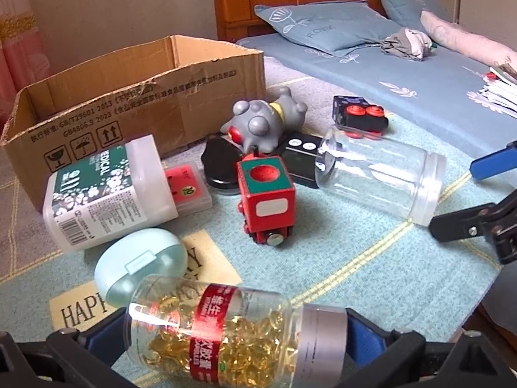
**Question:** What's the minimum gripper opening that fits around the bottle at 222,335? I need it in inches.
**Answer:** 1.6

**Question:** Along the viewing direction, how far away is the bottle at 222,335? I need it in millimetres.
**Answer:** 117

